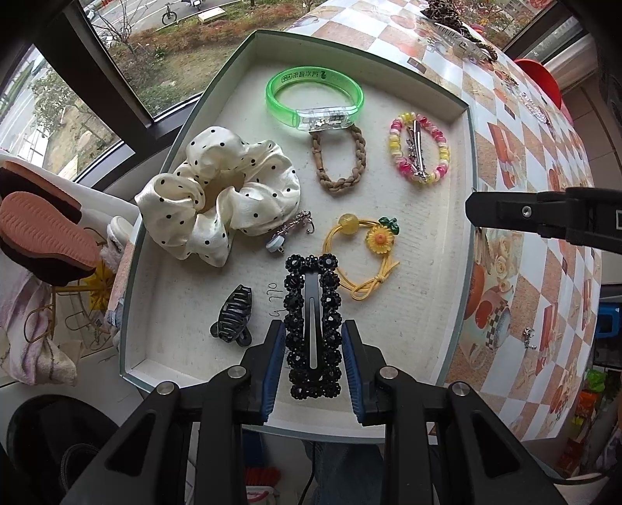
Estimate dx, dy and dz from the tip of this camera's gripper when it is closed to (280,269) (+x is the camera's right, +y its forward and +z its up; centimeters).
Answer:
(-2.1, 2.4, 3.2)

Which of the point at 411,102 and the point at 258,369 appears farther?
the point at 411,102

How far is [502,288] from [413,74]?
0.727 ft

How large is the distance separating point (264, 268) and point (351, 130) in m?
0.12

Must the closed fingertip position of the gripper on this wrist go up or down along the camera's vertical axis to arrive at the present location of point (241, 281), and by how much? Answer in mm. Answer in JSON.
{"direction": "up", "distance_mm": 24}

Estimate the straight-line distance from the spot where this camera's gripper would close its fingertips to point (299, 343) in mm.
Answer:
14

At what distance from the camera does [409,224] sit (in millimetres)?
170

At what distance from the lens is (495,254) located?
18.7 cm

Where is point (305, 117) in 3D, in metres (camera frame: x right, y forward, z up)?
(-0.005, 0.142, 0.101)

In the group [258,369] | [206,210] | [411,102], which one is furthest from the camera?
[411,102]

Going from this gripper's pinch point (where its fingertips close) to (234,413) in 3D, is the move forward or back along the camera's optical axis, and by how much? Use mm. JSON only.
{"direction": "back", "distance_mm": 72}

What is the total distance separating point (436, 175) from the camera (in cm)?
17.0

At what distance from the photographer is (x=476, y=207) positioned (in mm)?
103

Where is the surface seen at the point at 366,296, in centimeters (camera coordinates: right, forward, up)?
(3.3, 14.6, -1.9)

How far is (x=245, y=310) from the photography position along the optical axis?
13.8 centimetres

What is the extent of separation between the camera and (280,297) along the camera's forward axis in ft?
0.50

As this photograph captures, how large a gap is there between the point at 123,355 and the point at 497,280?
316mm

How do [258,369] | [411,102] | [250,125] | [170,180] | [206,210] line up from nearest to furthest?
1. [258,369]
2. [170,180]
3. [206,210]
4. [250,125]
5. [411,102]

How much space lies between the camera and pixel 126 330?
112mm

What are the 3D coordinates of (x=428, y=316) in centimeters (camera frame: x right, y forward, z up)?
(8.9, 16.9, -4.0)

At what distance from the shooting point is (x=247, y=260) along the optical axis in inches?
5.97

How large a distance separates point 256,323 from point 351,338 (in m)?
0.07

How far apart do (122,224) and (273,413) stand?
58.3 cm

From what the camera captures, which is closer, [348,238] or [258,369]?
[258,369]

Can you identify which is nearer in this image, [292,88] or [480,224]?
[480,224]

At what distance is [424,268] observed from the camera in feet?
0.56

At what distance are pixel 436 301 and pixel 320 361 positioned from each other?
0.11 meters
